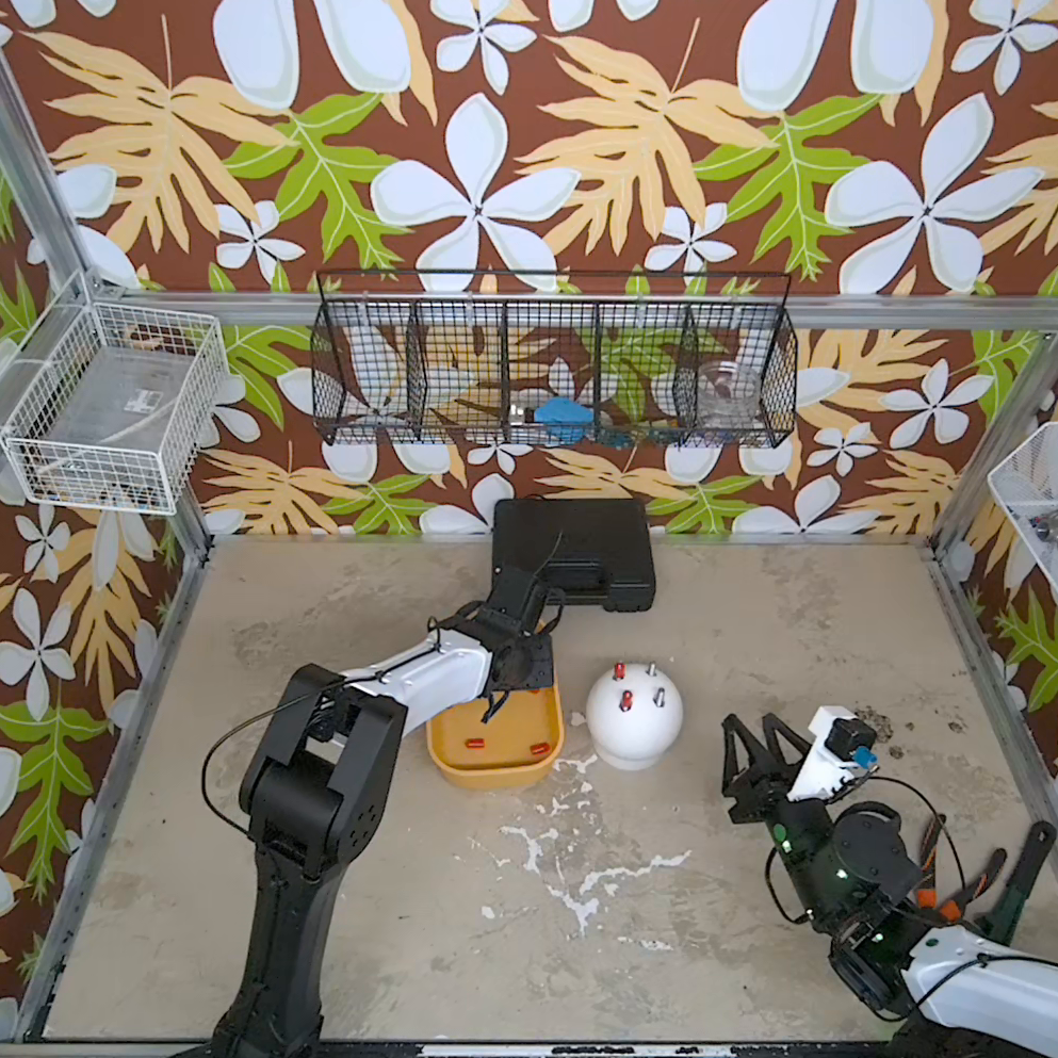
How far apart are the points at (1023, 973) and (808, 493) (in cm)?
78.9
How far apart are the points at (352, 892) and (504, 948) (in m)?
0.18
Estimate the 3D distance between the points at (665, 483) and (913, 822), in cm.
57.2
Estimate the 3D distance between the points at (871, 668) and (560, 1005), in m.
0.61
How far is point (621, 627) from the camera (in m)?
1.11
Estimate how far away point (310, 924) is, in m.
0.61
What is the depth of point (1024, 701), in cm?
108.5
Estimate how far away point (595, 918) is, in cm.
86.6
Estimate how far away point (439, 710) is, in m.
0.69
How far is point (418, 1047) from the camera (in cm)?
78.5
